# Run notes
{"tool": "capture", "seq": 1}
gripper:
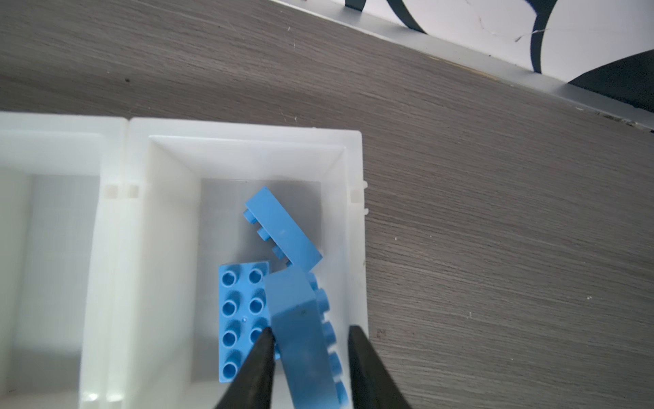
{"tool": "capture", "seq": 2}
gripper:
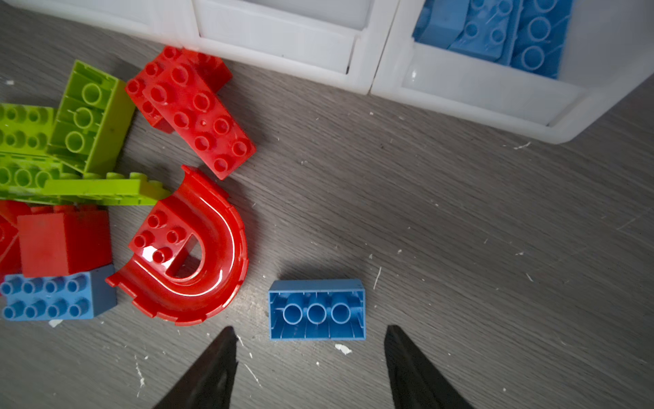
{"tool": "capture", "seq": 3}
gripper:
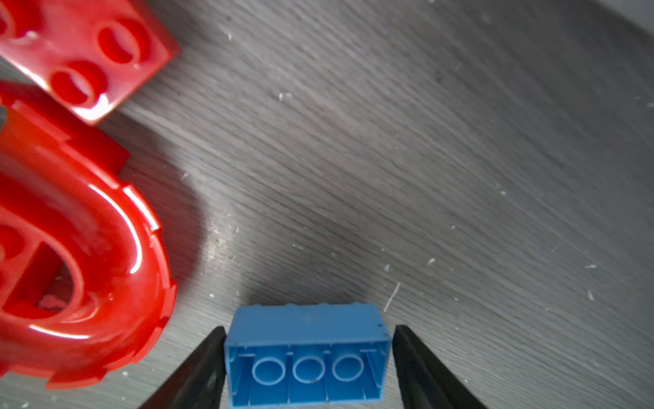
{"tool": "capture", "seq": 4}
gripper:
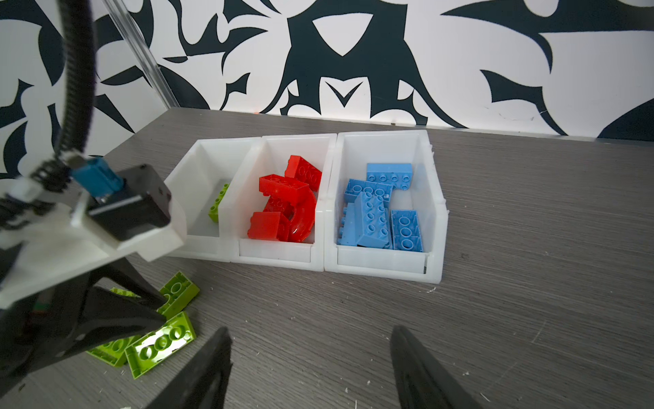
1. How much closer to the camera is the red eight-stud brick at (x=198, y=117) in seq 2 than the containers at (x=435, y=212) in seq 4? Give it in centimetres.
8.7
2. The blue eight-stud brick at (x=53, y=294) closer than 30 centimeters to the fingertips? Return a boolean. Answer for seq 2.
true
